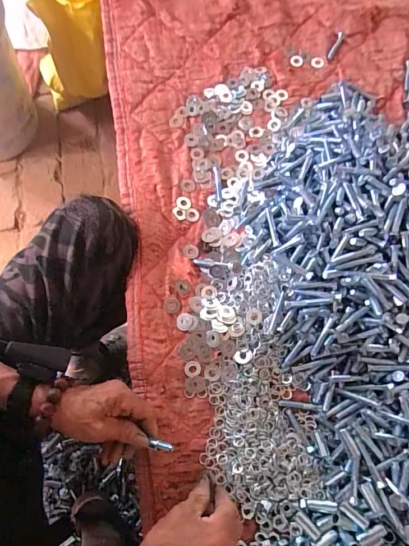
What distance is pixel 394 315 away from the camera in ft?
1.58

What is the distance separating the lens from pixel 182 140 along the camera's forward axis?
0.61 metres

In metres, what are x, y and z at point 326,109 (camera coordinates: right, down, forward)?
(0.182, -0.239, 0.644)

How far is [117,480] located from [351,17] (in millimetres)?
973

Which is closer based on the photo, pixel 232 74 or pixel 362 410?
pixel 362 410

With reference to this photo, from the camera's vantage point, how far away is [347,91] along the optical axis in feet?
2.17

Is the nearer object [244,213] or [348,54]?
[244,213]

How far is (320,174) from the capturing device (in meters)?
0.56

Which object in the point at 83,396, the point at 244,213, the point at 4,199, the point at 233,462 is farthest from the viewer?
the point at 4,199

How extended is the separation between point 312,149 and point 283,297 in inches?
8.95

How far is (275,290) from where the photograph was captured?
0.51m

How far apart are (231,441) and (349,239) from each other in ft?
0.95

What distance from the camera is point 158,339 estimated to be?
49.4cm

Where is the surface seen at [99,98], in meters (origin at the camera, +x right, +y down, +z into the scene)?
(-0.285, -0.447, 1.062)

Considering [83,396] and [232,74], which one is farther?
[232,74]

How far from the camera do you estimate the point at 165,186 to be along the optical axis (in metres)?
0.58

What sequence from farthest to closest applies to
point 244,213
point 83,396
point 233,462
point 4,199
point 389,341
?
point 4,199 → point 244,213 → point 389,341 → point 233,462 → point 83,396

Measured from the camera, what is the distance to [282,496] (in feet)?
1.43

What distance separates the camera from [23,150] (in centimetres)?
104.6

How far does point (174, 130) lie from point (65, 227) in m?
0.24

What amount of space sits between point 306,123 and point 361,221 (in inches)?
8.05

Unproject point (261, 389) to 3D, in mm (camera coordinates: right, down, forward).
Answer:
(72, 154, 482)

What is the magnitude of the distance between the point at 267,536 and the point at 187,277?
342 millimetres
